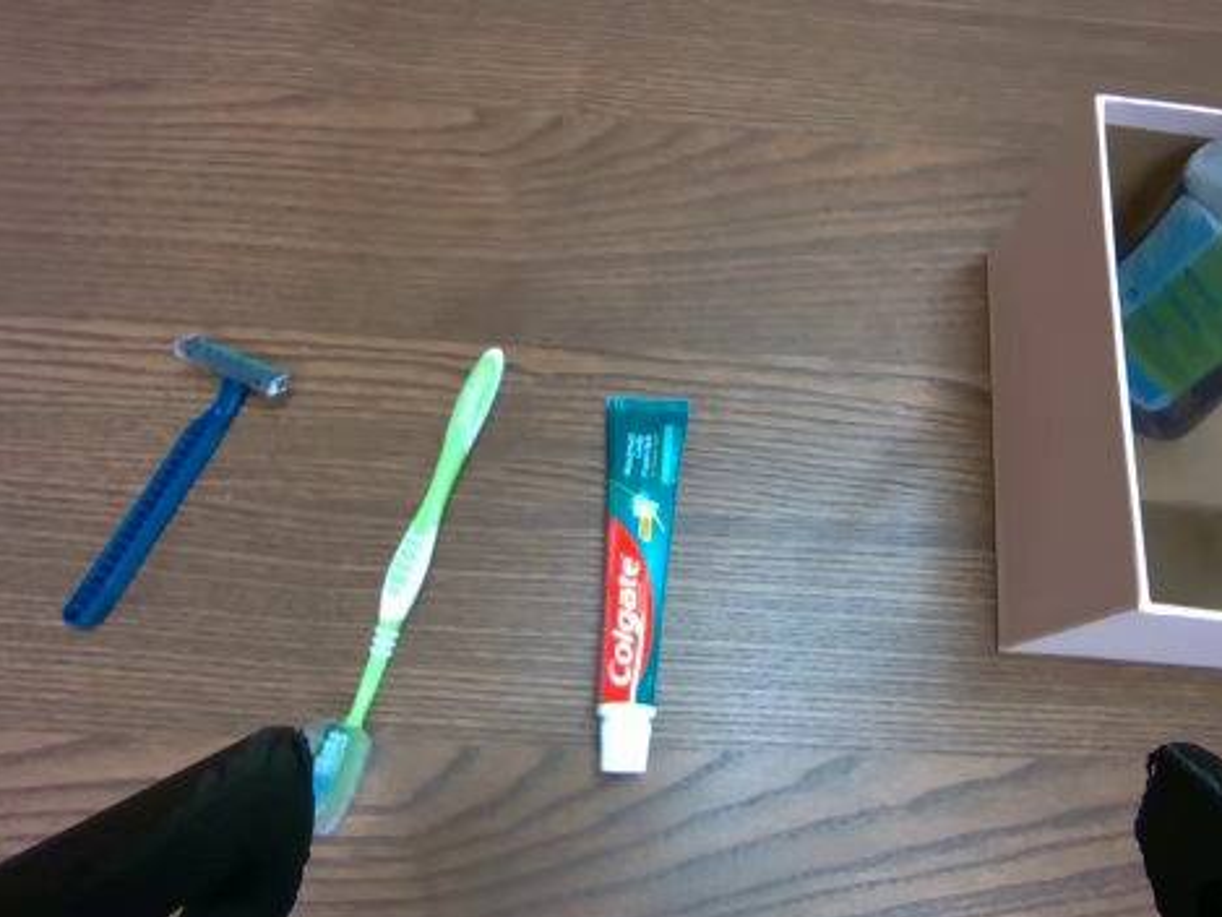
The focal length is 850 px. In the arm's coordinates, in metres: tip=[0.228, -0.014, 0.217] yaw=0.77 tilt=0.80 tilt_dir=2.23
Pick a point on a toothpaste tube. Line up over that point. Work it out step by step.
Toothpaste tube: pixel (644, 420)
Spot straight below the gripper: (659, 768)
Gap right in the picture ≈ -0.011 m
Gap up in the picture ≈ 0.133 m
Picture right, in the arm's axes = (cos(yaw), sin(yaw)) = (cos(0.77), sin(0.77)) = (0.718, 0.696)
Picture up, in the arm's axes = (-sin(yaw), cos(yaw)) = (-0.696, 0.718)
Move = gap right · picture right + gap up · picture up = -0.011 · (0.718, 0.696) + 0.133 · (-0.696, 0.718) = (-0.100, 0.088) m
Goal = tip + move = (0.228, -0.014) + (-0.100, 0.088) = (0.128, 0.074) m
Distance to move = √((-0.100)² + 0.088²) = 0.133 m
Lined up to begin with (within 0.02 m)? 0.133 ≥ 0.02, so no
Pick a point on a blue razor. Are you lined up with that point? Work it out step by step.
Blue razor: pixel (246, 376)
Spot straight below the gripper: (659, 768)
Gap right in the picture ≈ -0.166 m
Gap up in the picture ≈ 0.143 m
Picture right, in the arm's axes = (cos(yaw), sin(yaw)) = (cos(0.77), sin(0.77)) = (0.718, 0.696)
Picture up, in the arm's axes = (-sin(yaw), cos(yaw)) = (-0.696, 0.718)
Move = gap right · picture right + gap up · picture up = -0.166 · (0.718, 0.696) + 0.143 · (-0.696, 0.718) = (-0.219, -0.013) m
Goal = tip + move = (0.228, -0.014) + (-0.219, -0.013) = (0.009, -0.027) m
Distance to move = √((-0.219)² + (-0.013)²) = 0.219 m
Lined up (within 0.02 m)? 0.219 ≥ 0.02, so no
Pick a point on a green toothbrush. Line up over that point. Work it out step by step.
Green toothbrush: pixel (340, 741)
Spot straight below the gripper: (659, 768)
Gap right in the picture ≈ -0.113 m
Gap up in the picture ≈ 0.007 m
Picture right, in the arm's axes = (cos(yaw), sin(yaw)) = (cos(0.77), sin(0.77)) = (0.718, 0.696)
Picture up, in the arm's axes = (-sin(yaw), cos(yaw)) = (-0.696, 0.718)
Move = gap right · picture right + gap up · picture up = -0.113 · (0.718, 0.696) + 0.007 · (-0.696, 0.718) = (-0.086, -0.074) m
Goal = tip + move = (0.228, -0.014) + (-0.086, -0.074) = (0.142, -0.088) m
Distance to move = √((-0.086)² + (-0.074)²) = 0.113 m
Lined up to begin with (within 0.02 m)? 0.113 ≥ 0.02, so no
